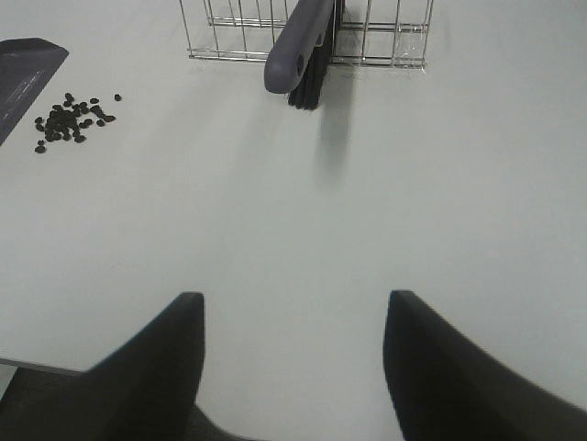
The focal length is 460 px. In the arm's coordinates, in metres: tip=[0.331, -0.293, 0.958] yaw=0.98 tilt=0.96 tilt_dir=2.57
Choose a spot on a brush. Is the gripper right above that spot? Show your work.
Brush: at (298, 41)
Spot straight below the gripper: below the image
Error right in the image ≈ 0.005 m
Error up in the image ≈ 0.275 m
Image right, in the arm's axes = (cos(yaw), sin(yaw)) = (cos(0.98), sin(0.98)) = (0.557, 0.830)
Image up, in the arm's axes = (-sin(yaw), cos(yaw)) = (-0.830, 0.557)
Move = error right * image right + error up * image up = 0.005 * (0.557, 0.830) + 0.275 * (-0.830, 0.557) = (-0.225, 0.157) m
Goal = tip + move = (0.331, -0.293) + (-0.225, 0.157) = (0.106, -0.136) m
Distance to move = sqrt((-0.225)^2 + 0.157^2) = 0.274 m
Lined up (within 0.02 m)? 0.274 >= 0.02, so no
